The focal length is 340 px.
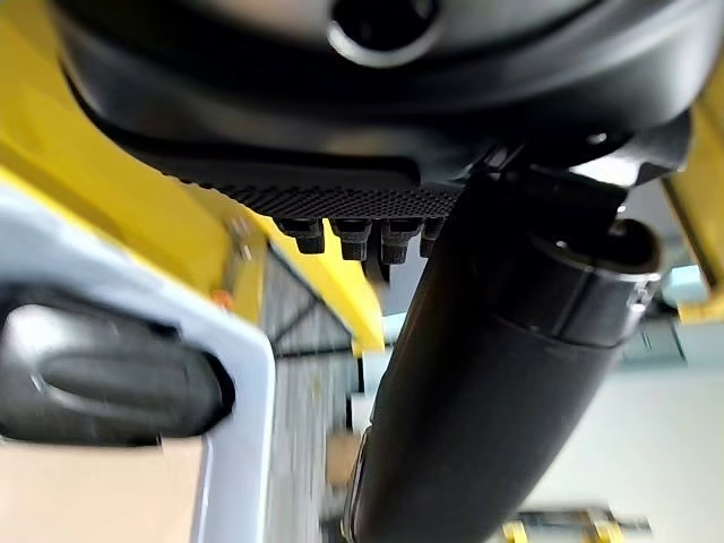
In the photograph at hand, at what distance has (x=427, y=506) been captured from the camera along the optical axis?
89mm

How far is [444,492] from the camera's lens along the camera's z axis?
8.8 cm

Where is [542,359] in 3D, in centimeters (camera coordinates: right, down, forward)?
(3.3, 1.5, 6.9)

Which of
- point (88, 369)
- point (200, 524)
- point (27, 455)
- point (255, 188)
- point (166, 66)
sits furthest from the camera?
point (200, 524)

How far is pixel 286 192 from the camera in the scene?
7.7 centimetres

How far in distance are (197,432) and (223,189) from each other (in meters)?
0.510

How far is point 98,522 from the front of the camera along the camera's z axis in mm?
339

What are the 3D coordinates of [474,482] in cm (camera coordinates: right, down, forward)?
(2.4, 5.0, 8.6)

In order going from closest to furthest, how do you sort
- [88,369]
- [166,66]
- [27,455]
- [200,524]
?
[166,66]
[27,455]
[88,369]
[200,524]

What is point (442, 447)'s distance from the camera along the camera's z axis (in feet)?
0.277

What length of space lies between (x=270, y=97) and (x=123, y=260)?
1.217 ft

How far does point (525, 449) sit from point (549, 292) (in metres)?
0.042

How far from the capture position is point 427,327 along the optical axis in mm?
78

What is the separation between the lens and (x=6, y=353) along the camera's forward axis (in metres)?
0.310

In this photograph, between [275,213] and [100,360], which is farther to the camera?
[100,360]

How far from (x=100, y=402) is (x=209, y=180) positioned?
16.47 inches

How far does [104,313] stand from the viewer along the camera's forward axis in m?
0.379

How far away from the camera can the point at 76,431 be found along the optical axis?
0.339 meters

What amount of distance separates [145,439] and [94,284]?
19.2 centimetres

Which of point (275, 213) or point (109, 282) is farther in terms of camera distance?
point (109, 282)

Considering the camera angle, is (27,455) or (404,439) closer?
(404,439)

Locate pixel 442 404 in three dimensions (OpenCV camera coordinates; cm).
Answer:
(1.5, 2.8, 8.0)
